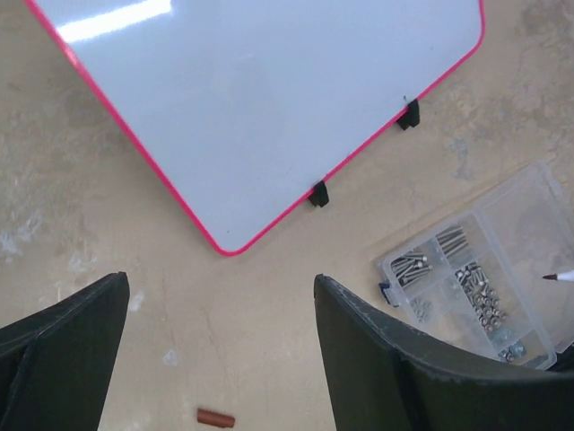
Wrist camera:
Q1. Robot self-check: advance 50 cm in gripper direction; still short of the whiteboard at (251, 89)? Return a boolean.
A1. false

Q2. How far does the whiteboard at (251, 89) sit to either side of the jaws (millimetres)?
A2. Best guess: 19 mm to the right.

